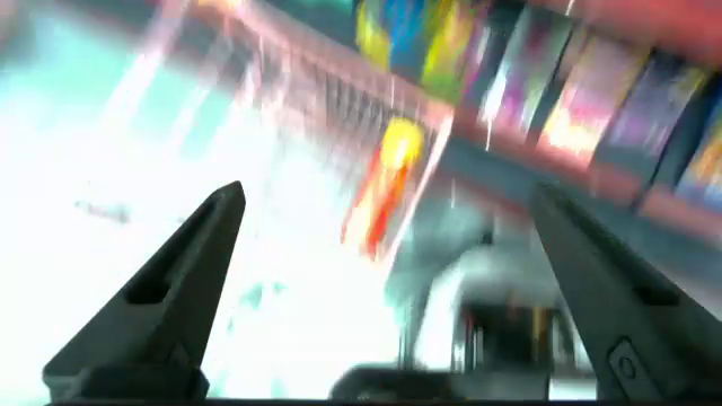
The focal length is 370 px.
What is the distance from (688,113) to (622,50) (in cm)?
17.8

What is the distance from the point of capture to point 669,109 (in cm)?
67.8

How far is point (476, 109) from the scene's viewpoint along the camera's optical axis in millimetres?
717

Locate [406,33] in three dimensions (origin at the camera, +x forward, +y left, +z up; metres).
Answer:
(0.723, -0.088, 0.358)

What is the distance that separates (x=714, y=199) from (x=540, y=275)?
1.395 feet

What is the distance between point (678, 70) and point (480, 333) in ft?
2.492

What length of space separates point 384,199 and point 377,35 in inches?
13.94

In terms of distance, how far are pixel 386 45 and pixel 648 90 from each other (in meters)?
0.514

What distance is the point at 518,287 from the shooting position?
39.72 inches

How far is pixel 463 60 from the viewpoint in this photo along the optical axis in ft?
2.355

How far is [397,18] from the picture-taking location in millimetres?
721

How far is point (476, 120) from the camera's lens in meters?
0.718

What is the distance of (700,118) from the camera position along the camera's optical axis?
67.7 centimetres

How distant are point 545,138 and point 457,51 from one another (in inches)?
9.67

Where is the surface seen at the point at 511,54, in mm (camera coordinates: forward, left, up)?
(709, -296, 309)

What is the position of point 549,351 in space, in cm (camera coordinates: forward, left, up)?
(100.9, -52.8, -40.1)

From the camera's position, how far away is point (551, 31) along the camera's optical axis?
70.9 cm

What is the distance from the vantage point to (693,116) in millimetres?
685
